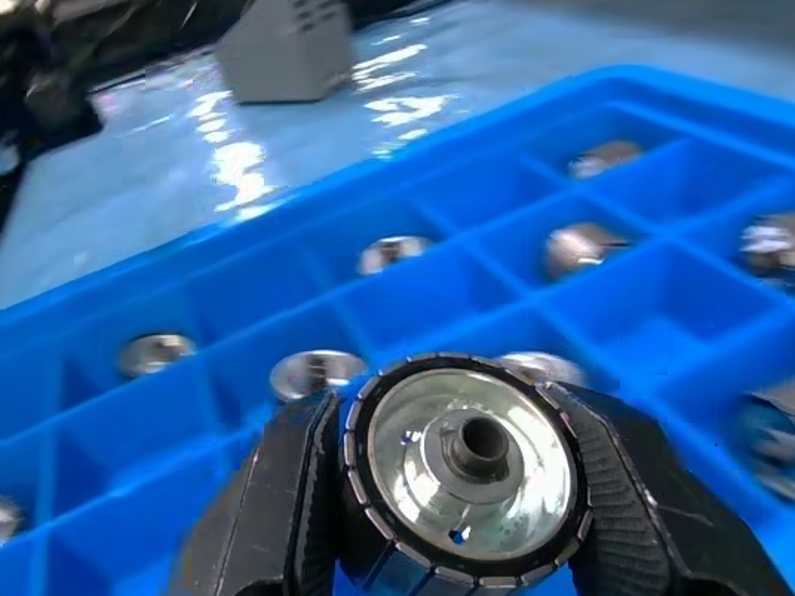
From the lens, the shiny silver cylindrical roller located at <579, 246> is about 20.7 centimeters away.
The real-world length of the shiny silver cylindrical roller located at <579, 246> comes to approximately 2.5 centimeters.
